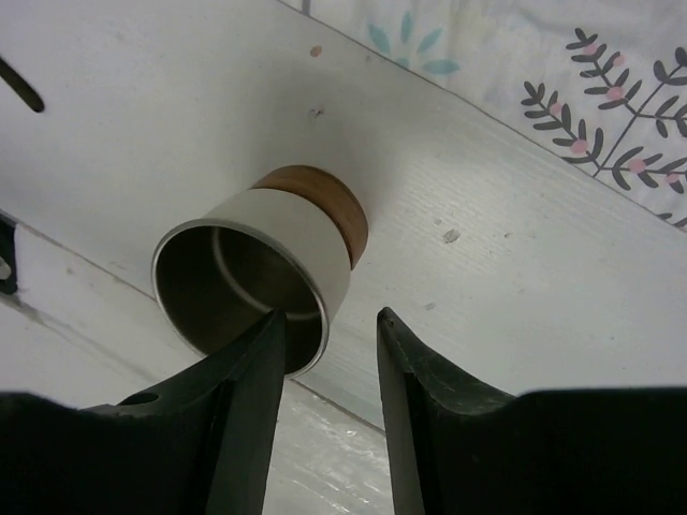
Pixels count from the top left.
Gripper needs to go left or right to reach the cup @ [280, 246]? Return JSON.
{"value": "left"}
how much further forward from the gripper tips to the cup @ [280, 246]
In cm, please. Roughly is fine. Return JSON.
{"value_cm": 2}
